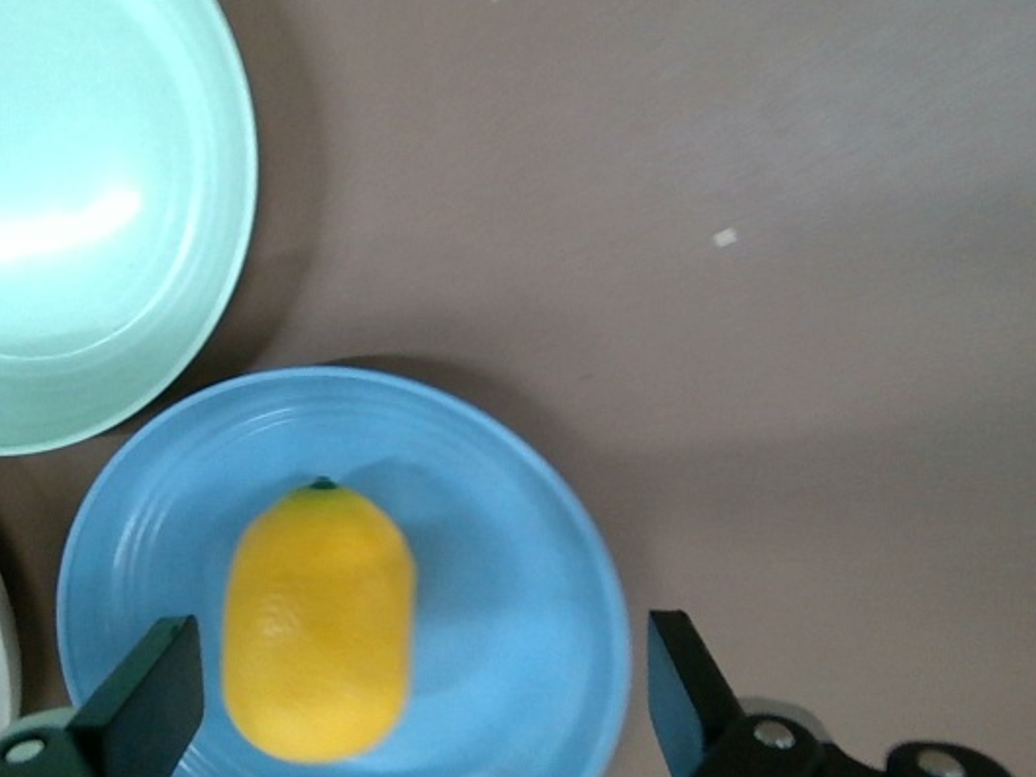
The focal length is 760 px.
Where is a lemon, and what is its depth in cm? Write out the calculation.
Position in the image: (320, 619)
Opposite edges: (307, 763), (330, 484)
Size in the image = √((330 − 307)² + (763 − 484)²) = 280 px
Actual size ≈ 8.2 cm
Depth = focal length × actual size / size in the image = 760 × 8.2 / 280 = 22.3 cm
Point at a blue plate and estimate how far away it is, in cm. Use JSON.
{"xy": [510, 525], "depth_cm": 26.1}
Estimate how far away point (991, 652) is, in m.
0.264
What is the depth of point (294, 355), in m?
0.271
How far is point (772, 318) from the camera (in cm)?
25.3
